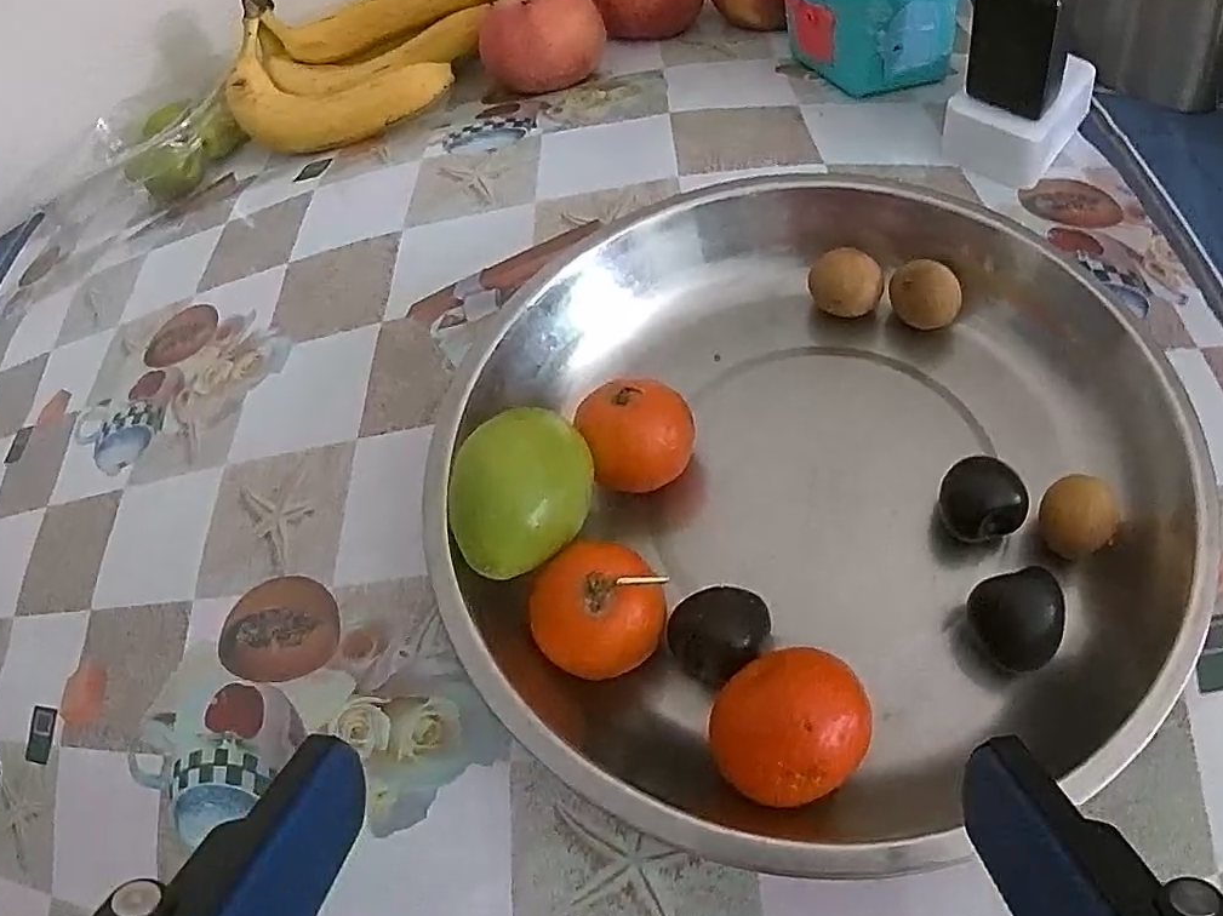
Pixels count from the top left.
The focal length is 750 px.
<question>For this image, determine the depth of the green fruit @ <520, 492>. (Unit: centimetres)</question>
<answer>Roughly 18.8 cm.</answer>
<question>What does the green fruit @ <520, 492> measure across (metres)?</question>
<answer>Roughly 0.044 m.</answer>
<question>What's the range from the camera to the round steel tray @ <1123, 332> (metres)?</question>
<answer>Roughly 0.202 m.</answer>
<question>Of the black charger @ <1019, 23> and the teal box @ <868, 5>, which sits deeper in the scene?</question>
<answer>The teal box.</answer>
